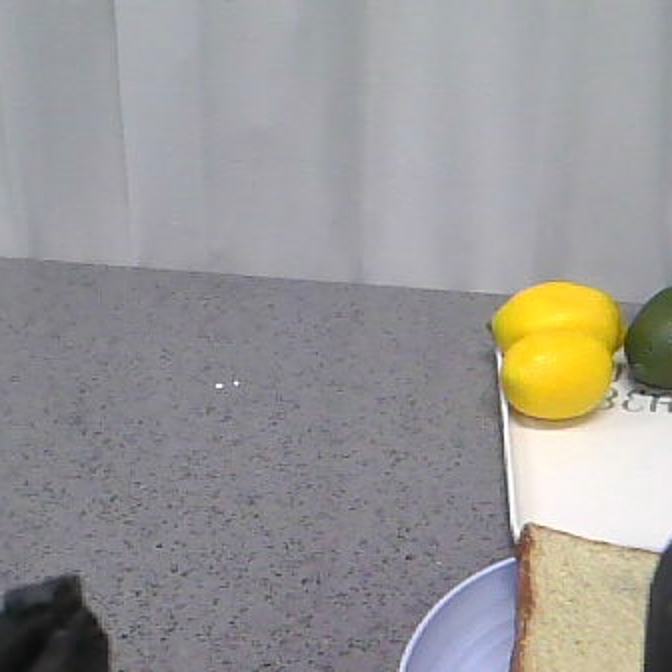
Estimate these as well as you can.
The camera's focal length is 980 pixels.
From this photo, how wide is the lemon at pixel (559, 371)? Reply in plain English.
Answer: I'd put it at 0.070 m.
